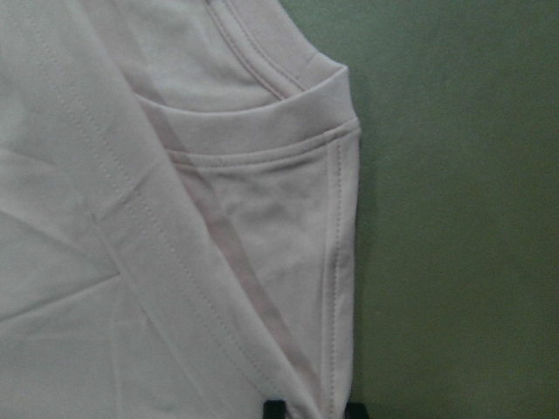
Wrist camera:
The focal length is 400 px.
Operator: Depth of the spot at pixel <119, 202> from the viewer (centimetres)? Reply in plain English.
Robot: The z-distance from the camera to the spot at pixel <119, 202> is 15.1 centimetres.
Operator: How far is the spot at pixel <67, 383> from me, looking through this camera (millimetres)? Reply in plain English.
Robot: The estimated depth of the spot at pixel <67, 383> from the camera is 153 millimetres.
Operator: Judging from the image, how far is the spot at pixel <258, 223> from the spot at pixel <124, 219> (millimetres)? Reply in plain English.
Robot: The straight-line distance between the spot at pixel <258, 223> and the spot at pixel <124, 219> is 50 millimetres.
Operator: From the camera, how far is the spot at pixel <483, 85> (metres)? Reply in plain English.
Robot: The depth of the spot at pixel <483, 85> is 0.149 metres.
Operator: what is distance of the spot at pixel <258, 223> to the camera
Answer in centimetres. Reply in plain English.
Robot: The z-distance from the camera to the spot at pixel <258, 223> is 15.2 centimetres.
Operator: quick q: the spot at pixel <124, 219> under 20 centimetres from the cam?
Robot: Yes.
